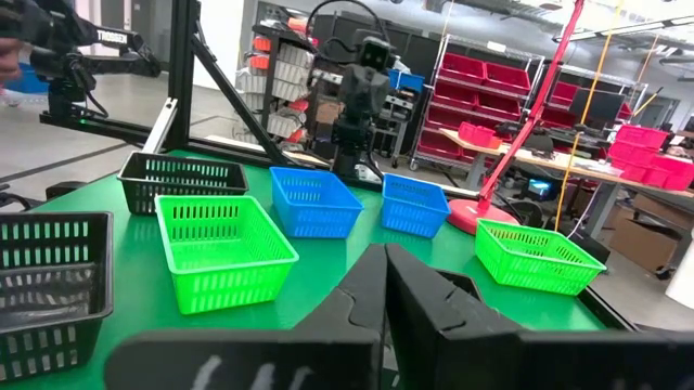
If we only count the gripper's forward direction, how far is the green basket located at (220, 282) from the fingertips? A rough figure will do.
0.16 meters forward.

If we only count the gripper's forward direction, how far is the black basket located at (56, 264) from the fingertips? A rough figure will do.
0.18 meters forward.

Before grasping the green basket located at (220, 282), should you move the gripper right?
No

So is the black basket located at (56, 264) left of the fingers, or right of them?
The black basket located at (56, 264)? left.

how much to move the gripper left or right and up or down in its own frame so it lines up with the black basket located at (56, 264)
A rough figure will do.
It's 0.28 meters left and 0.12 meters down.

